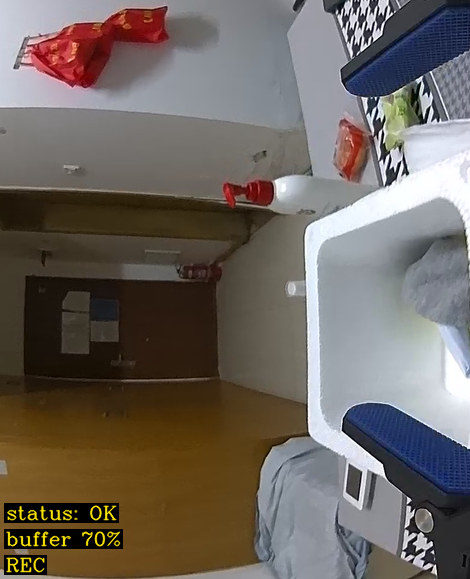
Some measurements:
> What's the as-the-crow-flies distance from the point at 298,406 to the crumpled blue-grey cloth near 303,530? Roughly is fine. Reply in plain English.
Straight-line distance, the point at 298,406 to the crumpled blue-grey cloth near 303,530: 1.0m.
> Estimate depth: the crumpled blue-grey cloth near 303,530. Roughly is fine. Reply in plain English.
Seen from the camera, the crumpled blue-grey cloth near 303,530 lies at a depth of 1.0m.
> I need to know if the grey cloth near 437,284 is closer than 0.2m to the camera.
nope
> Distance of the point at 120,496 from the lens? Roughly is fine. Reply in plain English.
From the viewpoint of this photo, the point at 120,496 is 1.2m away.
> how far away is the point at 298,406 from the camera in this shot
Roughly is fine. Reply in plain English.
From where the picture was taken, the point at 298,406 is about 2.1m away.
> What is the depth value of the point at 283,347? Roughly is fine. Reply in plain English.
The distance from the camera to the point at 283,347 comes out to 2.5m.
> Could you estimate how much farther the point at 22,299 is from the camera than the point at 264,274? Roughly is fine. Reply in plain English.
The point at 22,299 is farther from the camera than the point at 264,274 by 0.6m.
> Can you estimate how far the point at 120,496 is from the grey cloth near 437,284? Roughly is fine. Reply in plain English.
The estimated distance from the point at 120,496 to the grey cloth near 437,284 is 1.3m.
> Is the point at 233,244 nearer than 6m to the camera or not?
yep
